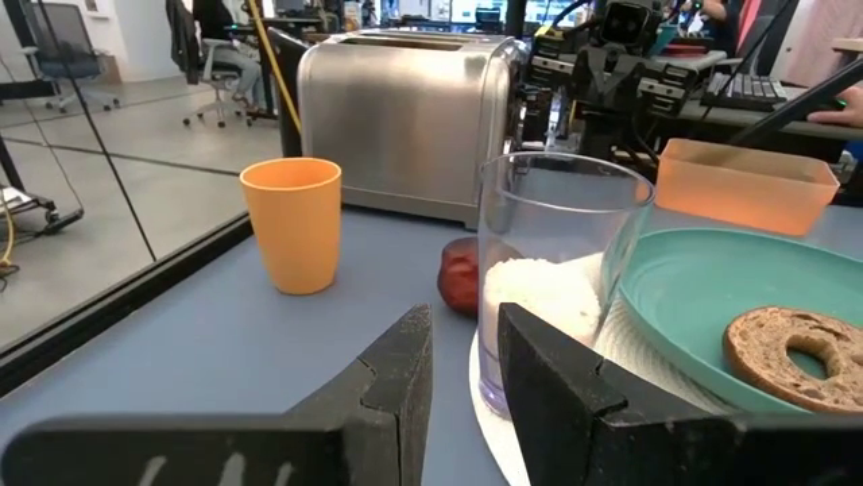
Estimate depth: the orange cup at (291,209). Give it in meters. 0.336 m.
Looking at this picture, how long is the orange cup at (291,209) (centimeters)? 11.9 cm.
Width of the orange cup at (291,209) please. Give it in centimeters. 6.9 cm.
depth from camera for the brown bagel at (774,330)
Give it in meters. 0.316 m.
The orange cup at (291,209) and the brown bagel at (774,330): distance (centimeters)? 37.0 cm.
